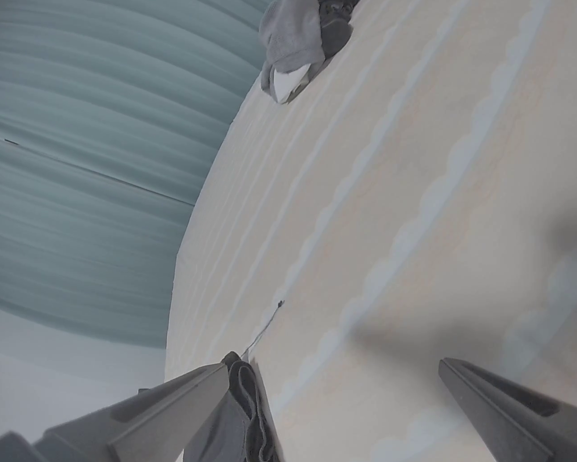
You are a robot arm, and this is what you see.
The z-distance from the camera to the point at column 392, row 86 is 164 millimetres.
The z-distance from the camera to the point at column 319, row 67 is 322 millimetres.
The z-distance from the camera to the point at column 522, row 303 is 58 millimetres.
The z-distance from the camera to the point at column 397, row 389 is 90 millimetres.
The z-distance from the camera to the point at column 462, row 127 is 102 millimetres.
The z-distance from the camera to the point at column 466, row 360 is 69 millimetres.
